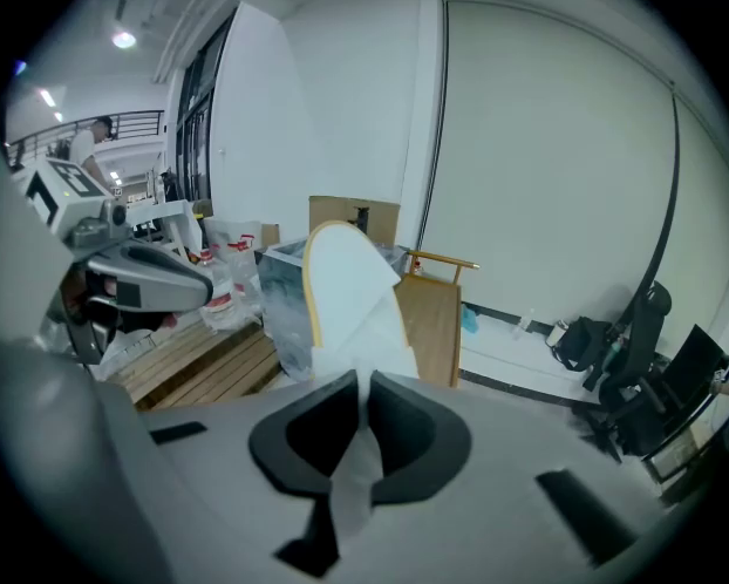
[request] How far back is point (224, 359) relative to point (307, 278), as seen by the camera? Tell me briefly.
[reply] Close to 794 millimeters.
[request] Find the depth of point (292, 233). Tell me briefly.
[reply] Estimated at 1280 millimeters.
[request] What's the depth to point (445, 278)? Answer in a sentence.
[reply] It's about 1058 millimeters away.
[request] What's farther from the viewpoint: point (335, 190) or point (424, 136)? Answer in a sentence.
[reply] I'd go with point (335, 190).
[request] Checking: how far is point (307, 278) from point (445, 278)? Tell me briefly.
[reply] About 1080 millimeters, straight-line.
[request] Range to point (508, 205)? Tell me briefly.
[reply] 741 millimeters, roughly.
